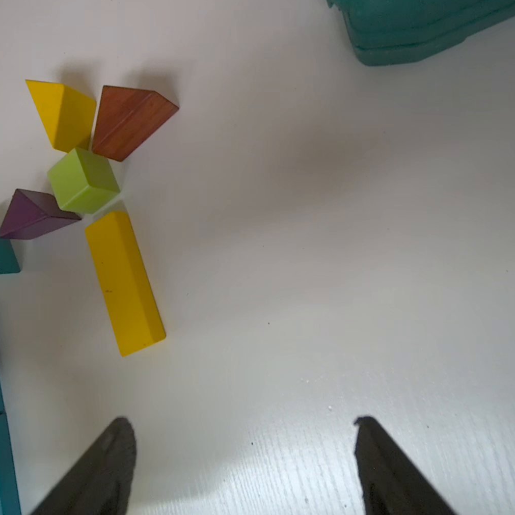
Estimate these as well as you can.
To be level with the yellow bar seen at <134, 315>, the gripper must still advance 12.4 centimetres.
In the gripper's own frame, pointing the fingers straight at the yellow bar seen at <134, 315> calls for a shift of 7.1 centimetres to the left and 5.5 centimetres down.
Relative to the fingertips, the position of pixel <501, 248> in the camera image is higher.
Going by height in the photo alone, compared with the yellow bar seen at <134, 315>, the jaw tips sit lower.
